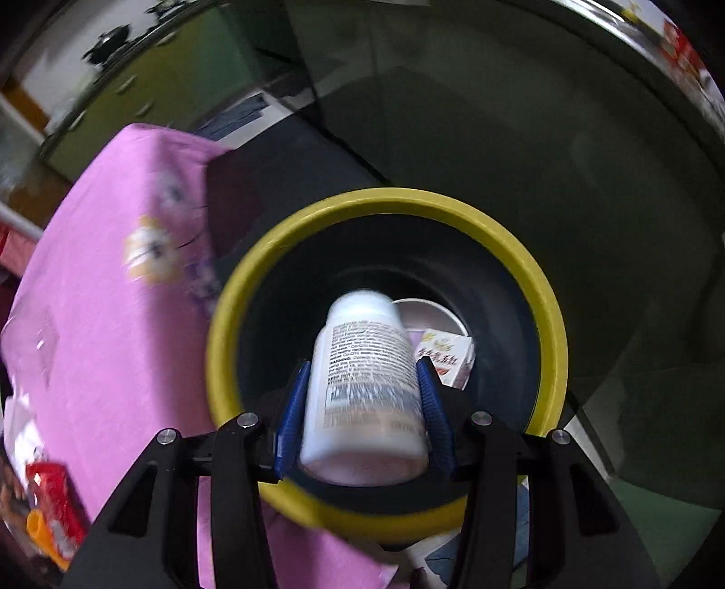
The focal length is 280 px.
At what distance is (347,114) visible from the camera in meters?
0.74

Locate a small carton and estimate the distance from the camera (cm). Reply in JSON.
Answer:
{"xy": [447, 360], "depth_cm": 25.2}

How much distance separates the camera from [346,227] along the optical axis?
7.98 inches

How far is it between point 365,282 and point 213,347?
0.465 feet

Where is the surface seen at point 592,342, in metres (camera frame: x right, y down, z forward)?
(0.481, 0.091, 0.426)

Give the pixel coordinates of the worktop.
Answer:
(104, 317)

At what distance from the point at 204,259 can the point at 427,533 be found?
278mm

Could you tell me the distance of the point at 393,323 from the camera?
0.383 feet

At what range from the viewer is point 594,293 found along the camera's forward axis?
0.36m

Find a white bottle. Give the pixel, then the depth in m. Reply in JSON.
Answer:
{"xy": [365, 385], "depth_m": 0.092}

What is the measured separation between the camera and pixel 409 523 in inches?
4.88

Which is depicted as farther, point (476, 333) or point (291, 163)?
point (291, 163)

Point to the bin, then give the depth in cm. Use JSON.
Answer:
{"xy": [218, 363], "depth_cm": 16.8}

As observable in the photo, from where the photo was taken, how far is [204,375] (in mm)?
167

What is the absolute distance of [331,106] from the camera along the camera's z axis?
2.602ft

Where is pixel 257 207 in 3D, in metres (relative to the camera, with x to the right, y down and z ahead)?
(-0.205, -0.182, 0.507)

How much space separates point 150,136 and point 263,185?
36.32 inches

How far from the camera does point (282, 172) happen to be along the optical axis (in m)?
1.05

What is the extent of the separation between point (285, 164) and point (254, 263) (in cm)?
106.6

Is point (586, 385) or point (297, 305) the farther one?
point (586, 385)

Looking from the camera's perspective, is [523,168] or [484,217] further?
[523,168]
